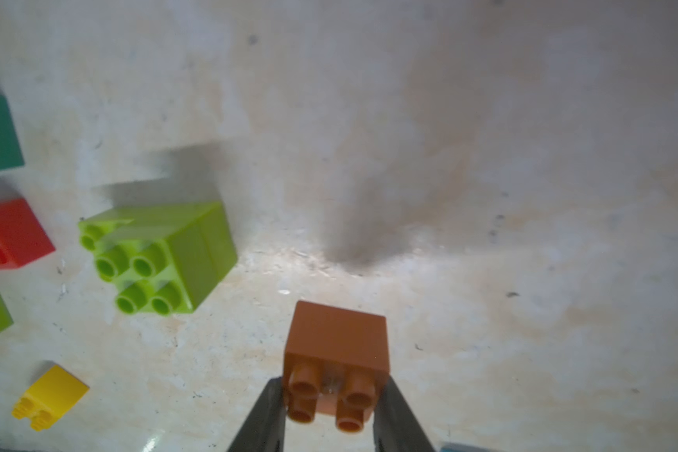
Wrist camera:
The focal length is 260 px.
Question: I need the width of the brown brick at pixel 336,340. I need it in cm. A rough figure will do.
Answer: 3

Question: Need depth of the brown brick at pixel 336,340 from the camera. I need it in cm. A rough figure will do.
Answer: 8

